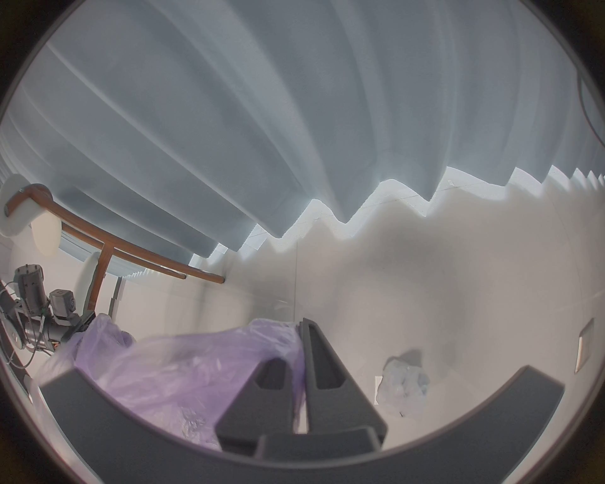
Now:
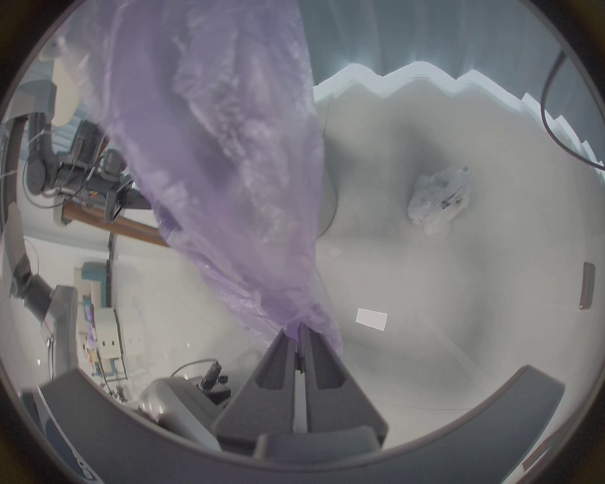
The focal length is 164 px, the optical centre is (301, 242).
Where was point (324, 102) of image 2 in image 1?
[291, 250]
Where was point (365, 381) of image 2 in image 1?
out of view
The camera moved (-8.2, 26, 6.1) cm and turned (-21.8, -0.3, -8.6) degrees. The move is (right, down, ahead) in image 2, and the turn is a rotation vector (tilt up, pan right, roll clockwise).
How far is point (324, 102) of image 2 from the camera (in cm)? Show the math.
Same point in image 1: (291, 250)
Lens distortion: too large to triangulate
Depth ≈ 39.3 cm
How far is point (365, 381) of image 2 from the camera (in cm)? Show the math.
Same point in image 1: out of view, so can't triangulate
Depth ≈ 23.7 cm
